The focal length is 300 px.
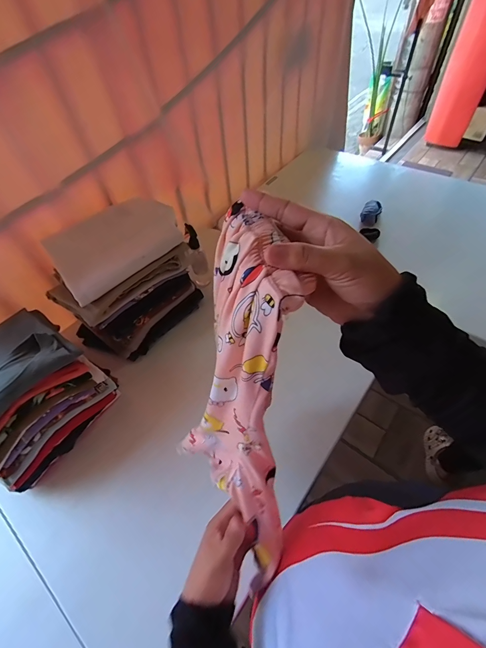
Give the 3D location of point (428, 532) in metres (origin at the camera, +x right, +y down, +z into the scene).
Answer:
(0.133, 0.150, 0.215)

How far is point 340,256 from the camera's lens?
21.3cm

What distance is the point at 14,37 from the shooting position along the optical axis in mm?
505

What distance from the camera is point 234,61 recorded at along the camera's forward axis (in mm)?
900

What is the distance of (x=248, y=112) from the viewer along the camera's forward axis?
1037mm

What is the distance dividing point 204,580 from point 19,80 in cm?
82.9

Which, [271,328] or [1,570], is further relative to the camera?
[1,570]

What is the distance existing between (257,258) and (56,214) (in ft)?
2.264

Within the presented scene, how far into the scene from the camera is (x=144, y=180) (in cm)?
83.2

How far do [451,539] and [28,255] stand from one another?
858 mm

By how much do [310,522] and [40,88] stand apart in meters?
0.849

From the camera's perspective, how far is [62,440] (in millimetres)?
596

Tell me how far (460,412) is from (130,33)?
0.907 m

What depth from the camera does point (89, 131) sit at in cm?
66.6

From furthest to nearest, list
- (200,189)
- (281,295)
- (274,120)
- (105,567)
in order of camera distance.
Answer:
(274,120)
(200,189)
(105,567)
(281,295)

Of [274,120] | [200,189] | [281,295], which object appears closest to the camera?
[281,295]

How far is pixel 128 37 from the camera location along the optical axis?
2.089 feet

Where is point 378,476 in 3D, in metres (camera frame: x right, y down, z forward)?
(0.543, 0.608, 1.195)

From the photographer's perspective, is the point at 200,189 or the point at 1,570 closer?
the point at 1,570

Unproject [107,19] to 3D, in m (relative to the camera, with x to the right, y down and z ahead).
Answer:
(-0.270, -0.604, 0.594)

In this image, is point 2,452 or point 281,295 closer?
point 281,295

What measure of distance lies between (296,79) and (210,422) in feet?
4.393

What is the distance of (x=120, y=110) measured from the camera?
0.692 metres
